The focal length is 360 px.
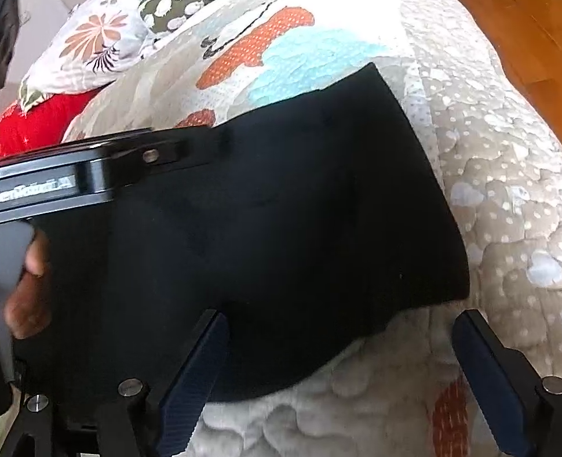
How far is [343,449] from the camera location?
9.7 cm

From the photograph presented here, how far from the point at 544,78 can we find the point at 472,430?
98.0cm

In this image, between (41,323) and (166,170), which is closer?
(166,170)

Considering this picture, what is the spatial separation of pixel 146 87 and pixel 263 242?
0.424 m

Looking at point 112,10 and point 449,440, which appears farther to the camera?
point 112,10

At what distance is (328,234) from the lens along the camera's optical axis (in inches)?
5.23

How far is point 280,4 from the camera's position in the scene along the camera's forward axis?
32.3 cm

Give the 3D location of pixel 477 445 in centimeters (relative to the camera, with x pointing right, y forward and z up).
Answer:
(5.4, 7.9, -6.5)

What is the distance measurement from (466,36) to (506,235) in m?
0.223

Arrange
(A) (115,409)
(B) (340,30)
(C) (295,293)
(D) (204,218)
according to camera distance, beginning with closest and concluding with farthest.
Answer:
(A) (115,409) < (C) (295,293) < (D) (204,218) < (B) (340,30)

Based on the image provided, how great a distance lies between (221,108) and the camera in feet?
0.837

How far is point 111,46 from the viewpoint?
676 millimetres

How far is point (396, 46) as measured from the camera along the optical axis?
20.8cm

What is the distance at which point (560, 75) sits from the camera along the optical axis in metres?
0.658

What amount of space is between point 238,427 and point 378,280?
7.7 cm

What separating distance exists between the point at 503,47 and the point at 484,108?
0.970 metres

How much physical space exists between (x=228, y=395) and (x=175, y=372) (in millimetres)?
52

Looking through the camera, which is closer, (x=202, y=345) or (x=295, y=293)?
(x=202, y=345)

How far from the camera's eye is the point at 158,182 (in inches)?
7.58

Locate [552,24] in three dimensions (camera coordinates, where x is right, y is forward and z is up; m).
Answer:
(0.841, 0.756, 0.668)

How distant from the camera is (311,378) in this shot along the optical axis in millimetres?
119

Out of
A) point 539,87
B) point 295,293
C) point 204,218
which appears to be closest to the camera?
point 295,293

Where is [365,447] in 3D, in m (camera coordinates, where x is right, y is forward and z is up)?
(0.024, 0.094, -0.069)
